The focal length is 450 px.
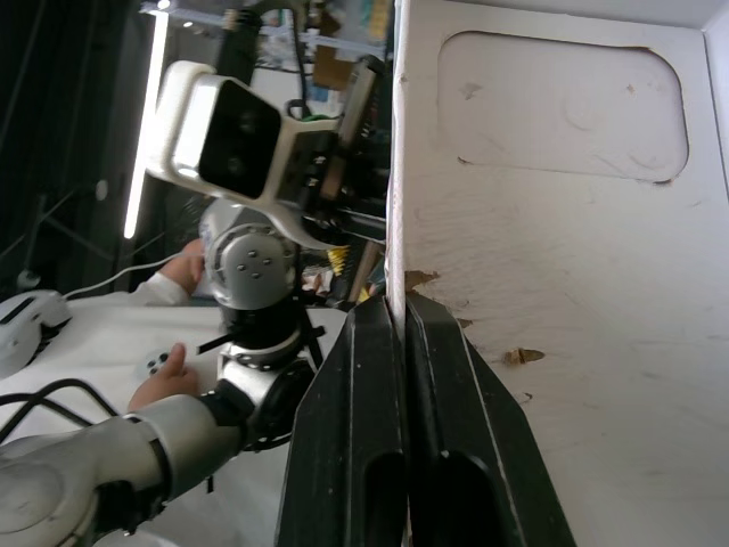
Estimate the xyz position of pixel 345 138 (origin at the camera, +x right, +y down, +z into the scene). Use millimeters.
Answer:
(-5, -55, 185)

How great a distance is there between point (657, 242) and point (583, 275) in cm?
3.0

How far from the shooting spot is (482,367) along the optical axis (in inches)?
2.76

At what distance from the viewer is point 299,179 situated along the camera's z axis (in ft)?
0.622

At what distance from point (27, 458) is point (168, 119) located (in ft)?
0.615

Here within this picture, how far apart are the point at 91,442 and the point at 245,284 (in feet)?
0.395

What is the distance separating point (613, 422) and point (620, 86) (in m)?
0.110

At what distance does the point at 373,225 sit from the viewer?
186 millimetres

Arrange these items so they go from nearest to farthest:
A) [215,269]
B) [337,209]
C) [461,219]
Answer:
[461,219], [337,209], [215,269]

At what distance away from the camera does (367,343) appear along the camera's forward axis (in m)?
0.073

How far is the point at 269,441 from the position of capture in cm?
32.3

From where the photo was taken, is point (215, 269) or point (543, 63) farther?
point (215, 269)

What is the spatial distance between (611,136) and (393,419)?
0.132m

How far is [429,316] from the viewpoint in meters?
0.079

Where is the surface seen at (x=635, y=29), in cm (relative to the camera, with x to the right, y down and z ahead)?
(9.8, -8.6, 15.7)

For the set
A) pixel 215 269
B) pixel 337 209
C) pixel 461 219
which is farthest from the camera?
pixel 215 269

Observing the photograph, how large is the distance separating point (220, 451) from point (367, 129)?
0.740ft

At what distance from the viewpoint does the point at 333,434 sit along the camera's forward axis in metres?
0.061

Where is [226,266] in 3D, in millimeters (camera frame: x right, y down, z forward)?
(-80, -4, 274)

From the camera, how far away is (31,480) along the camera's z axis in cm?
21.0

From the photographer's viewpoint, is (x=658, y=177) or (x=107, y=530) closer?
(x=658, y=177)

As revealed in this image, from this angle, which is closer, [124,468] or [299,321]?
[124,468]

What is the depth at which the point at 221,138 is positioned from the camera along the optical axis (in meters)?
0.160
